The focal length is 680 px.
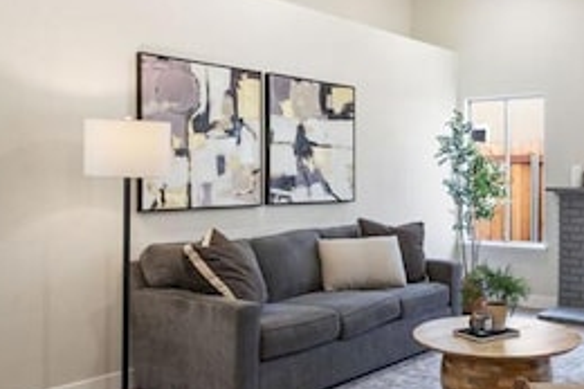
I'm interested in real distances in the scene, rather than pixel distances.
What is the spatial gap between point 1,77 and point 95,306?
53.9 inches

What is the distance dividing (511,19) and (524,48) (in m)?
0.33

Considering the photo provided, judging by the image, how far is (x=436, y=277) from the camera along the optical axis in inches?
204

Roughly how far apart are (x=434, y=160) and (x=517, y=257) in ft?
4.15

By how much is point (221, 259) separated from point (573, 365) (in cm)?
244

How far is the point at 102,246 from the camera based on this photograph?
4.22m

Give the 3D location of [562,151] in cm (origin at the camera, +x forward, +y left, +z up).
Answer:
(610, -256, 40)

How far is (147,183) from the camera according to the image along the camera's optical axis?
436cm

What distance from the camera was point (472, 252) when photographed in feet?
22.3

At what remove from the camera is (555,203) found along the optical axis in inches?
244

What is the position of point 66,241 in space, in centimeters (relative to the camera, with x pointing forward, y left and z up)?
(407, 122, -26)

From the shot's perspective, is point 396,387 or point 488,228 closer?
point 396,387

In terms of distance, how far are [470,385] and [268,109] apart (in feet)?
8.59

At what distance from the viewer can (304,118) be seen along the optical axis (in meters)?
5.37

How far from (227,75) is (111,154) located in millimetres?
1385

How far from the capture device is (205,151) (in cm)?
469

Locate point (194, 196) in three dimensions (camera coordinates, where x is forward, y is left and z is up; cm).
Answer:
(463, 61, -1)

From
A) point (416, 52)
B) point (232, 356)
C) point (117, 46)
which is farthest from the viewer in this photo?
point (416, 52)

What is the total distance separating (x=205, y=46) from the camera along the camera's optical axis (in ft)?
15.3

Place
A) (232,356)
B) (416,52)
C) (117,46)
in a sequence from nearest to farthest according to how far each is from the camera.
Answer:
(232,356)
(117,46)
(416,52)

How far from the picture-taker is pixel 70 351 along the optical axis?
13.5 ft

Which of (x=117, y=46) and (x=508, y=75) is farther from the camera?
(x=508, y=75)

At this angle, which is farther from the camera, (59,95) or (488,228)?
(488,228)
